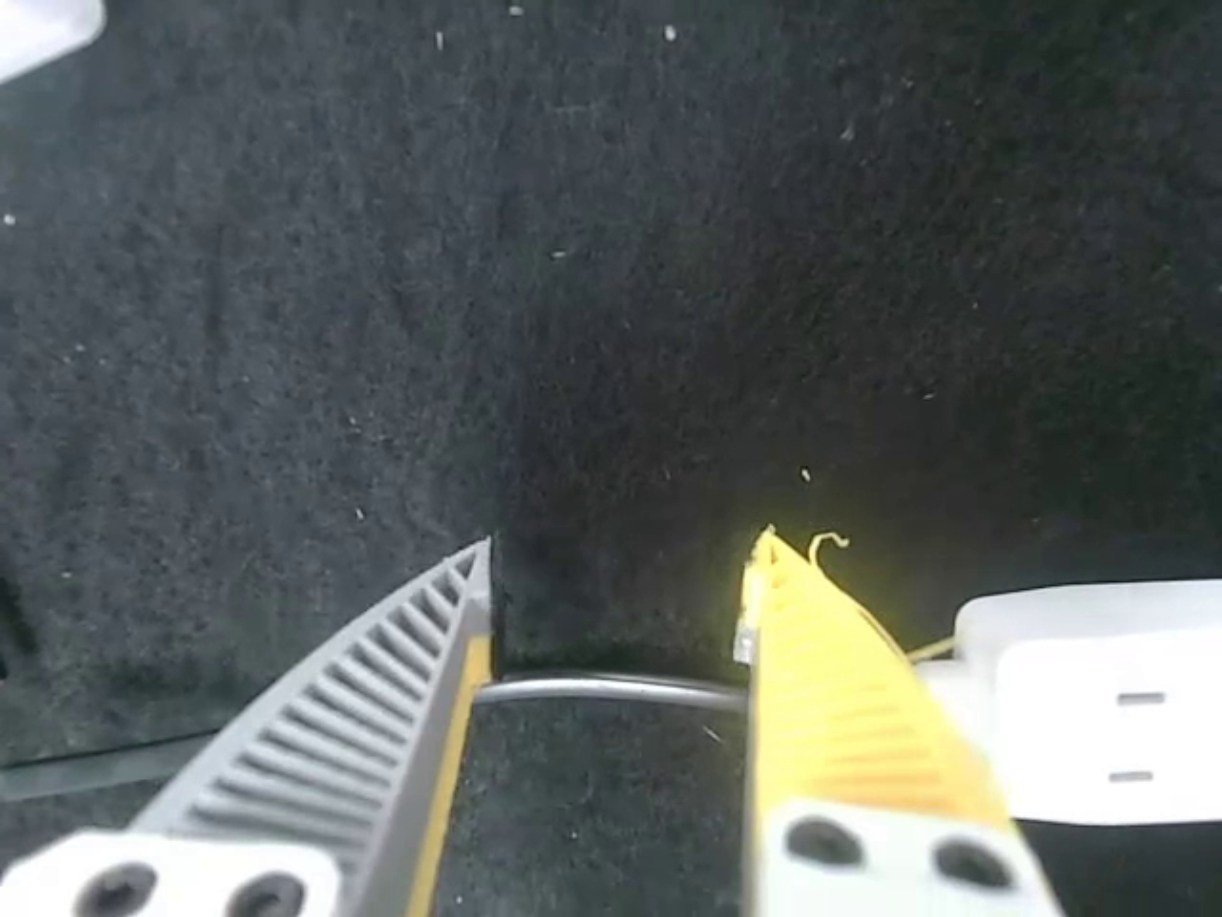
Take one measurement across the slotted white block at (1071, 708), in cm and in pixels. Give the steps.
True size ≈ 3.2 cm
Endpoints: (1071, 585), (1071, 824)
Size in the image = 824 - 585 = 239 px
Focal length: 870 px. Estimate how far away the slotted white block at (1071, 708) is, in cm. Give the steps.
Depth = focal length · true size / size in the image = 870 · 3.2 / 239 = 11.6 cm
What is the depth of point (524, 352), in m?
0.125
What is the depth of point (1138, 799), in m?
0.114
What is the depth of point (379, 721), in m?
0.089
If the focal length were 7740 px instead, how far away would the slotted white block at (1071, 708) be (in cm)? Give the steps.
Depth = focal length · true size / size in the image = 7740 · 3.2 / 239 = 103.6 cm
